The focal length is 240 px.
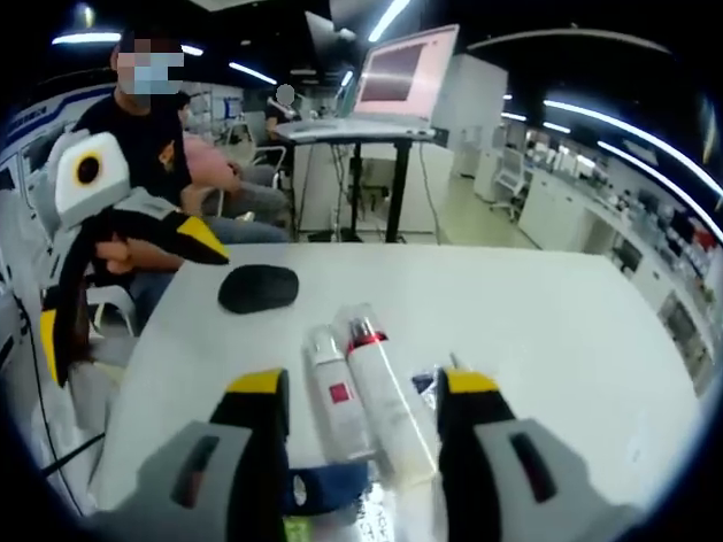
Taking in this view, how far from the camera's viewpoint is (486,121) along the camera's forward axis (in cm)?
325.1

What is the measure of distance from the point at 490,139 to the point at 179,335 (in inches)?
184.10

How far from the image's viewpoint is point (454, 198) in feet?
10.213

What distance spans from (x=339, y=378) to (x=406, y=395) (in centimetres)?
5.3

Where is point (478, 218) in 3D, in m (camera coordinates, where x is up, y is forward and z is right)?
(0.628, 2.626, 1.415)

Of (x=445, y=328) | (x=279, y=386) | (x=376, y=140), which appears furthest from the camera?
(x=376, y=140)

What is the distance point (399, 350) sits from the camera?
0.233 m

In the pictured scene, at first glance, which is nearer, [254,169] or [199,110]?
[254,169]

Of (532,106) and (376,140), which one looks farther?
(532,106)

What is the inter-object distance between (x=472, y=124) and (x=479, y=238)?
2.614 meters

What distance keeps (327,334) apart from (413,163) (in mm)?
1739

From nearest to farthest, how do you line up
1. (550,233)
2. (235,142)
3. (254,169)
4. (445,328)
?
(445,328) < (254,169) < (550,233) < (235,142)

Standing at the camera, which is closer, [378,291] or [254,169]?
[378,291]

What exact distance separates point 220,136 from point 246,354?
5.377m

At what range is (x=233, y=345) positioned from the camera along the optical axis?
21.4 cm

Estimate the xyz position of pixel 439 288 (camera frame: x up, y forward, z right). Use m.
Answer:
(-0.025, 0.318, 0.107)

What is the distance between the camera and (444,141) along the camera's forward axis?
368.5cm

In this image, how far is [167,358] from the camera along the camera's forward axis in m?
0.181

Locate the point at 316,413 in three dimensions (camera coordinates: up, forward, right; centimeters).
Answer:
(-11.8, 17.1, -3.7)

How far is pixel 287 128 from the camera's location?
14.56 inches

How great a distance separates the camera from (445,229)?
227.2 cm

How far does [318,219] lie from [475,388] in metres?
1.780

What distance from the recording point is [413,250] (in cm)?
39.0
